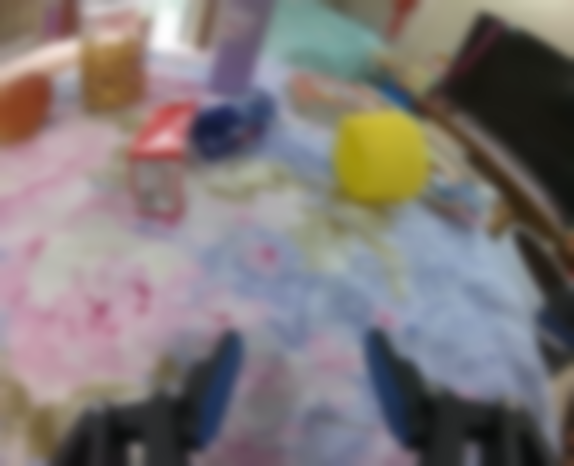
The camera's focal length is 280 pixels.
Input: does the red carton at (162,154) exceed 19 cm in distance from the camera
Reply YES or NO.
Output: NO.
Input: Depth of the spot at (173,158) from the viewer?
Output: 15.6 cm or so.
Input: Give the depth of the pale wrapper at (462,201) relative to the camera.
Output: Around 25.4 cm.
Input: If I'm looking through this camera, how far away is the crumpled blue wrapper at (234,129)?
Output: Close to 22.0 cm.
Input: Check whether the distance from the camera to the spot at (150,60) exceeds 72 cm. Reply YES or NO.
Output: NO.
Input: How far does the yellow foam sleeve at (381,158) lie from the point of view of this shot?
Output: Looks like 22.2 cm.
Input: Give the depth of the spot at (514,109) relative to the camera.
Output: The depth is 93.2 cm.
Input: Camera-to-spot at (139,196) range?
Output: I'd say 16.7 cm.
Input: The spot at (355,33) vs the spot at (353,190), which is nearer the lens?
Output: Closer: the spot at (353,190)
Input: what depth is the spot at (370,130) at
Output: About 21.8 cm from the camera.
